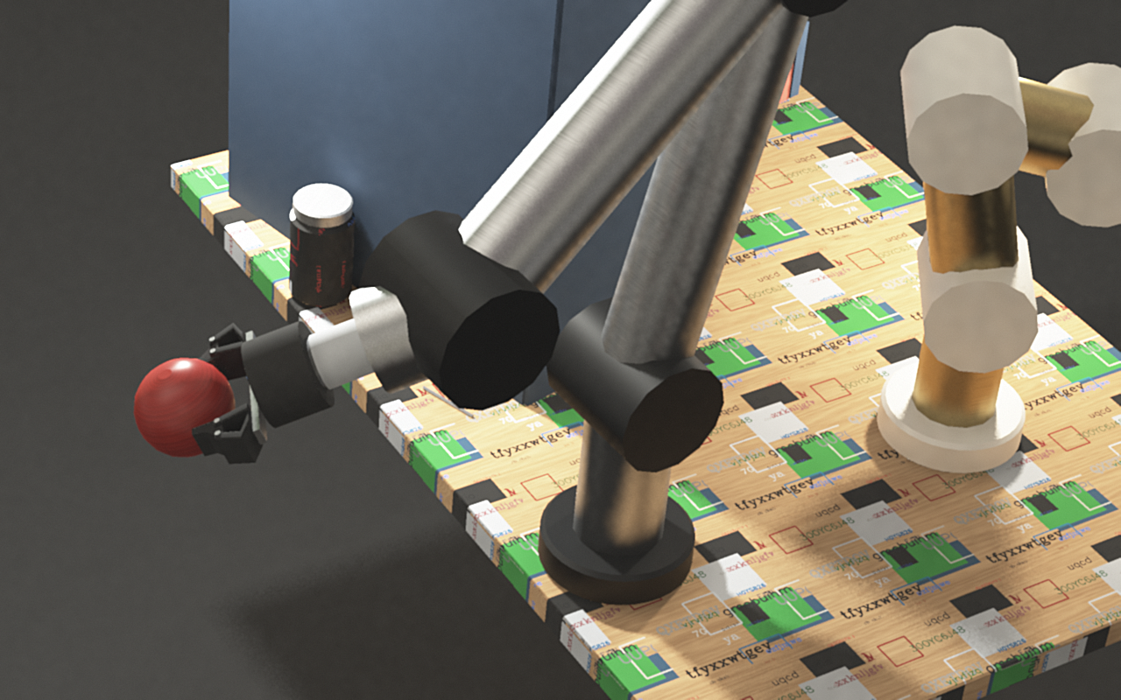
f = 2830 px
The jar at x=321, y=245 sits 2.73 meters from the camera.
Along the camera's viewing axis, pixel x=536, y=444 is 2.63 meters out.
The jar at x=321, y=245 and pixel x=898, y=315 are 0.58 meters apart.
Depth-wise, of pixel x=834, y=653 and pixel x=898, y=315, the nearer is pixel x=834, y=653.
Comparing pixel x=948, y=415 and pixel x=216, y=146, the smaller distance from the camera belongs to pixel x=948, y=415.
